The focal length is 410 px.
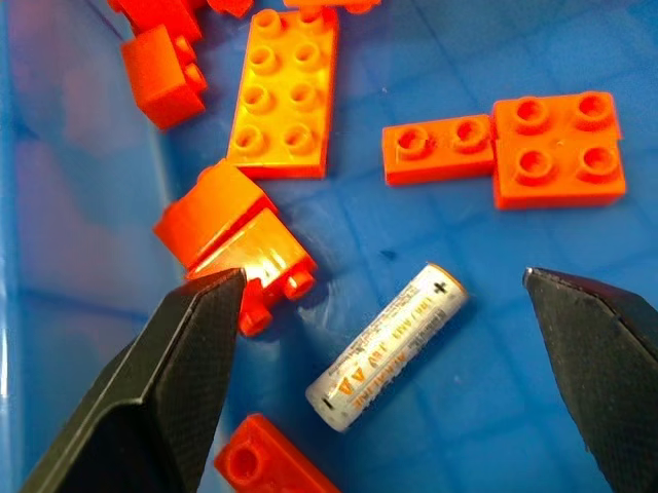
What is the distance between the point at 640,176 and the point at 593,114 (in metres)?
0.023

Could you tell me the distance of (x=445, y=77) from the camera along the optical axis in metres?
0.139

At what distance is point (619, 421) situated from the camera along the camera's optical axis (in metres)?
0.067

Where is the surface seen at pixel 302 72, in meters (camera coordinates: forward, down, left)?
(0.139, -0.060, 0.007)

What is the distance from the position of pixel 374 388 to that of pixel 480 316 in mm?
37

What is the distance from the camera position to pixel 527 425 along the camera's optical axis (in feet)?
0.341

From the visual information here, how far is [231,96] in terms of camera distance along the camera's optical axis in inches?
6.01

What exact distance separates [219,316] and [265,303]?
0.036 metres

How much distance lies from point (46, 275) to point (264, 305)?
55 mm

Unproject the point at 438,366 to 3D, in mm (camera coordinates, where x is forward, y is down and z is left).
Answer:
(113, 33, -32)

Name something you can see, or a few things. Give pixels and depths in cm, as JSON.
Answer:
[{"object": "battery", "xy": [388, 346], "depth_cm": 10.5}]

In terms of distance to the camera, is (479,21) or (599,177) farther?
(479,21)

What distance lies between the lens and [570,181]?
0.366ft

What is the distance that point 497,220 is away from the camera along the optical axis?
0.398 feet

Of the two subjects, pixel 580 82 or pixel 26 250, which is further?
pixel 580 82

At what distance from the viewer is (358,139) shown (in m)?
0.137

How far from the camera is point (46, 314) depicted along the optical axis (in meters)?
0.079

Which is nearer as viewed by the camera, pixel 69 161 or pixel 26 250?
pixel 26 250
